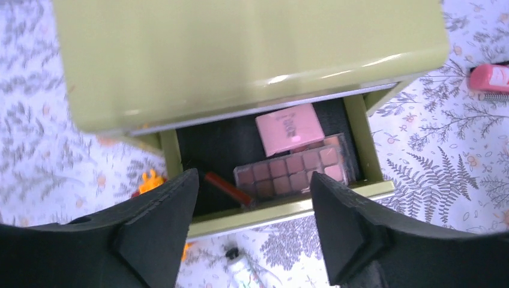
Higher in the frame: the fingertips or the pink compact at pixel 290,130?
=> the pink compact at pixel 290,130
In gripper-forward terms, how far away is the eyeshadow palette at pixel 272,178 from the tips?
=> 9.3 cm
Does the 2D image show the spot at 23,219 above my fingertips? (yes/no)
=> no
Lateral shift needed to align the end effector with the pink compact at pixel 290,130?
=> right: 4.5 cm
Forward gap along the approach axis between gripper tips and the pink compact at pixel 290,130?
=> 13.9 cm
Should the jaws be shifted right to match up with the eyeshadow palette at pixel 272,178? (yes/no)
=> yes
